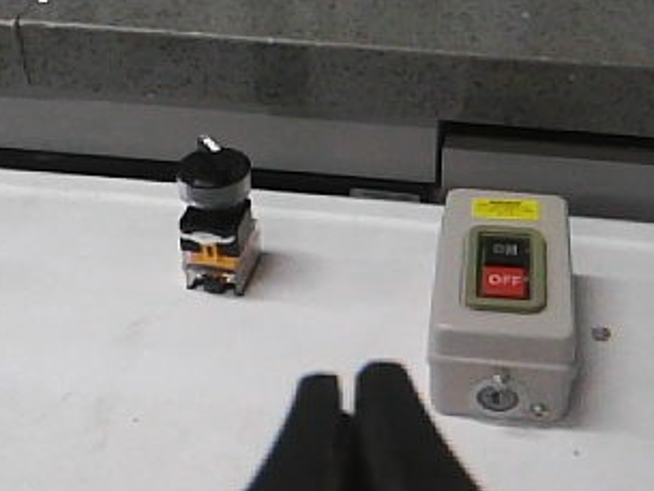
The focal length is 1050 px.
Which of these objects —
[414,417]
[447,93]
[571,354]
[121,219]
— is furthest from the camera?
[121,219]

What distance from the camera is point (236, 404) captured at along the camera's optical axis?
1.497 ft

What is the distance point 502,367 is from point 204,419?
0.126m

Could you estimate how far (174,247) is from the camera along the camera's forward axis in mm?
541

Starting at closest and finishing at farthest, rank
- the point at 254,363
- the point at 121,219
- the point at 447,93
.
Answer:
the point at 254,363, the point at 447,93, the point at 121,219

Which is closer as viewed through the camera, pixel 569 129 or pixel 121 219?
pixel 569 129

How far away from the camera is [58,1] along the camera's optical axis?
1.834 ft

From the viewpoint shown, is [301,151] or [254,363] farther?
[301,151]

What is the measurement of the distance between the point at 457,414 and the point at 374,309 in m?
0.075

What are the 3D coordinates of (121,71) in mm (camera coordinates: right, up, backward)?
(-107, 90, -545)

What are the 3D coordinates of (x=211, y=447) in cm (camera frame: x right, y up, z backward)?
(-4.7, -8.1, -43.7)

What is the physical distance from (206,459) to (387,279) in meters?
0.134

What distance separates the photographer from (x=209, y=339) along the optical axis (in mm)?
488

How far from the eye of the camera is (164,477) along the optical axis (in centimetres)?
42.6

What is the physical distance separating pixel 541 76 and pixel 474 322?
147mm

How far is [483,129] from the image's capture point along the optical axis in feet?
1.828

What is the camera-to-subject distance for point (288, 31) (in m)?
0.528

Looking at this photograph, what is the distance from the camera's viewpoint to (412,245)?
539 mm

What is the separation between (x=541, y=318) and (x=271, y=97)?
194mm

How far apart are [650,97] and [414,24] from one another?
12.2 centimetres

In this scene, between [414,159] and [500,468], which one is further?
[414,159]

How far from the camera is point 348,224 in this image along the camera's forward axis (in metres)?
0.555

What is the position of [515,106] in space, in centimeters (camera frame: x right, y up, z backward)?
(9.3, 6.9, -51.7)
